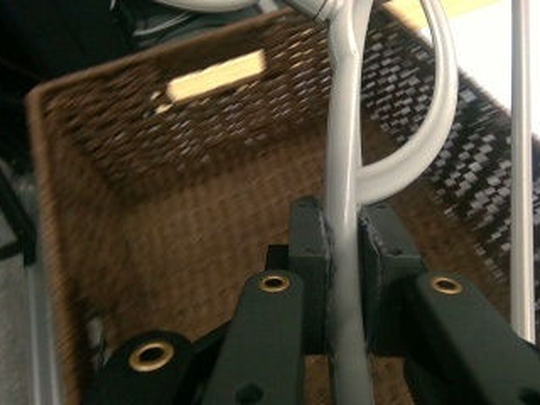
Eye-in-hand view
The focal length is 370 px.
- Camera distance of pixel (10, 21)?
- around 1.106 m
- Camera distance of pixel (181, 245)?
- around 0.323 m
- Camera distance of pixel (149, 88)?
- around 0.297 m
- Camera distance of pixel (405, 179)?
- around 0.111 m
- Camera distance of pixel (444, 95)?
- around 0.131 m
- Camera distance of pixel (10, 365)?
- around 1.067 m
